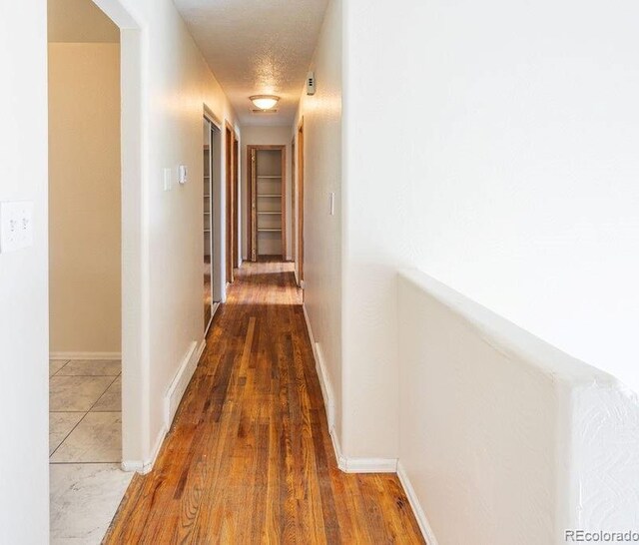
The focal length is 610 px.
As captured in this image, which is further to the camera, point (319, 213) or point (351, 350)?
point (319, 213)

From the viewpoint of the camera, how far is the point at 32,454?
1453 millimetres

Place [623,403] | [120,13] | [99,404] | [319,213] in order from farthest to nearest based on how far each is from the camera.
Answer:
[319,213] > [99,404] > [120,13] > [623,403]

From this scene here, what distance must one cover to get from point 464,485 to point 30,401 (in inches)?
43.7

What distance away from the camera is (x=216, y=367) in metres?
4.16

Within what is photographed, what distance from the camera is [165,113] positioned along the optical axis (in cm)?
298

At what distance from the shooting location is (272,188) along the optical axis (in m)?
11.0

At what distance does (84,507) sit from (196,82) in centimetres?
285

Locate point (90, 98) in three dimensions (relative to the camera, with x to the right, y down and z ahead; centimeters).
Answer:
(-152, -116, 408)

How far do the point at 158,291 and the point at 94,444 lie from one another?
77 centimetres

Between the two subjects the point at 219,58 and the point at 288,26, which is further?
the point at 219,58

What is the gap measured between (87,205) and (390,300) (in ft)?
8.38

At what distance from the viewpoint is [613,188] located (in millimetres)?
2574

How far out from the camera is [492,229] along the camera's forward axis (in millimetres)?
2529

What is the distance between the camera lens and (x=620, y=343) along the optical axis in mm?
2635

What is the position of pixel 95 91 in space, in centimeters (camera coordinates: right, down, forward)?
(-149, -120, 407)

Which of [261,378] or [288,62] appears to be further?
[288,62]

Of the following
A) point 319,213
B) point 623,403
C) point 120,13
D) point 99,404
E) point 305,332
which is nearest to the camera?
point 623,403

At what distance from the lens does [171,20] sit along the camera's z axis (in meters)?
3.16

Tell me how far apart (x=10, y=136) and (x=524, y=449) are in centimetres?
124

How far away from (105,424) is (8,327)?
6.37ft

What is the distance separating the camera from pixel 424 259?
2510 millimetres

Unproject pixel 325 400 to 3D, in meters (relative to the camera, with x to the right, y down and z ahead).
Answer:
(0.03, 0.69, 3.31)
